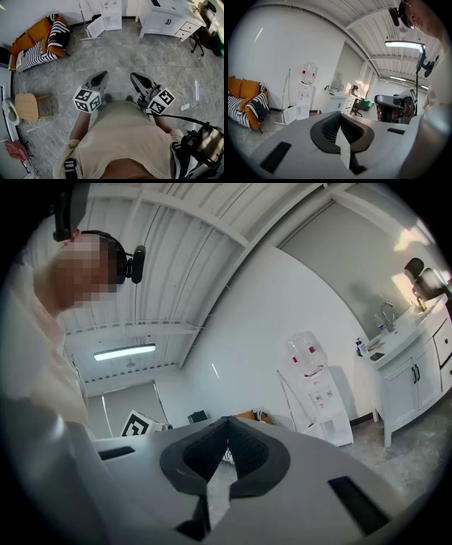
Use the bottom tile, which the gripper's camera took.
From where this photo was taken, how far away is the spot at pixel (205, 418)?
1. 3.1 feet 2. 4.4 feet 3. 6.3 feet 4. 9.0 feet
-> 4. 9.0 feet
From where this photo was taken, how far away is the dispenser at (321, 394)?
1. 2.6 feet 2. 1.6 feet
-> 1. 2.6 feet
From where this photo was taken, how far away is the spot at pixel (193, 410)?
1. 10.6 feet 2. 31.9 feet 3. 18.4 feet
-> 1. 10.6 feet
